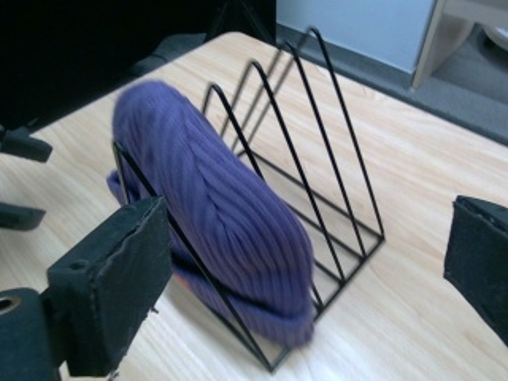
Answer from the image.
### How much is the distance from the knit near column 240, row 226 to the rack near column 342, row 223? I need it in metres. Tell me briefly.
Looks like 0.184 meters.

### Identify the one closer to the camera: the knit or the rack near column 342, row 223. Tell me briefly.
The knit sits closer.

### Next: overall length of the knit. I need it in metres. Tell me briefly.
It's 0.199 meters long.

